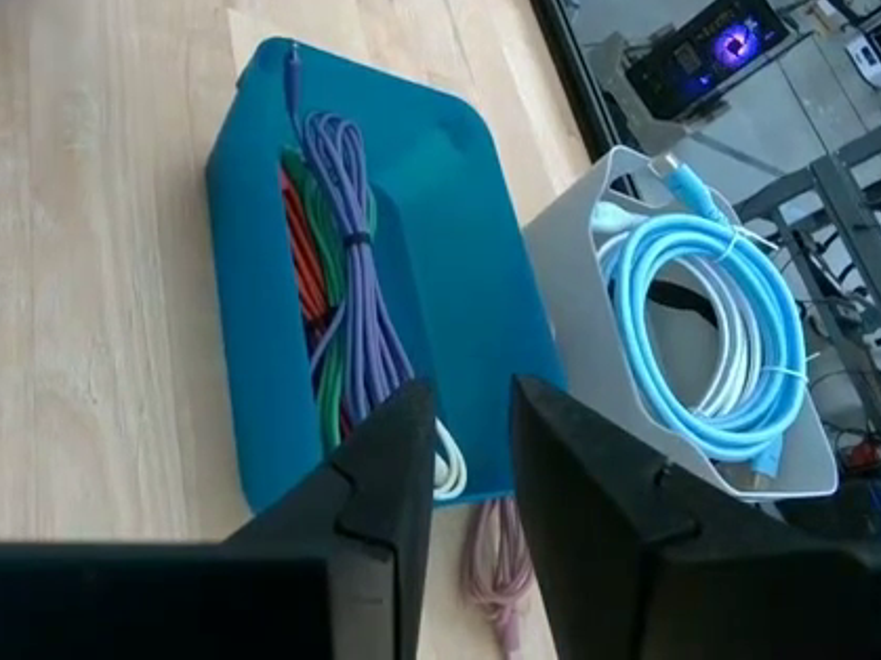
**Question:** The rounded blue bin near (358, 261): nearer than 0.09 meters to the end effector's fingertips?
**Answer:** no

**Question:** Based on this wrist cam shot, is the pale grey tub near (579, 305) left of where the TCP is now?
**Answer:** no

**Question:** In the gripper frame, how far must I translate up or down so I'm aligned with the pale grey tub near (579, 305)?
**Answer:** The up/down move of the end effector in its own frame that lines it up with the pale grey tub near (579, 305) is 8.1 centimeters down.

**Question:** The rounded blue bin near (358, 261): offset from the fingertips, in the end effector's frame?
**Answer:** It's 3.0 centimeters left, 3.4 centimeters down and 17.1 centimeters forward in the gripper's frame.

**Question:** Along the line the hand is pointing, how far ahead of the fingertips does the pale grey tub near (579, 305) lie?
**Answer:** That'd be 23.6 centimeters.

